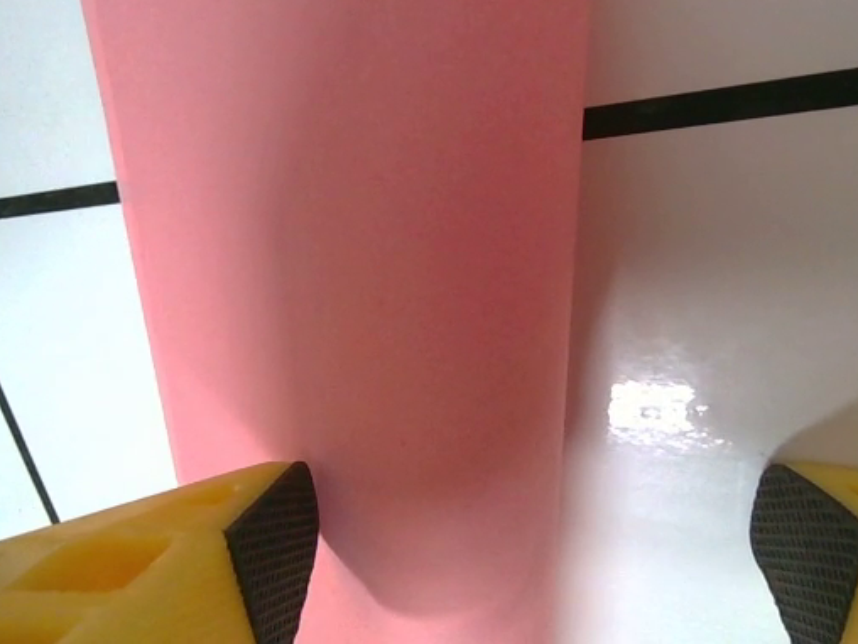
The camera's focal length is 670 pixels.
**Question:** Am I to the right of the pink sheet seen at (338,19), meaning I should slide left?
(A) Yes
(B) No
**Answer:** (A) Yes

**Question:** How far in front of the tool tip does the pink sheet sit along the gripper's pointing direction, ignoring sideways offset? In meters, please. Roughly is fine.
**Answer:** 0.02 m.

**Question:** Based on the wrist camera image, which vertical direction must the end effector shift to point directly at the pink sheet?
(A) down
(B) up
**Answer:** (B) up

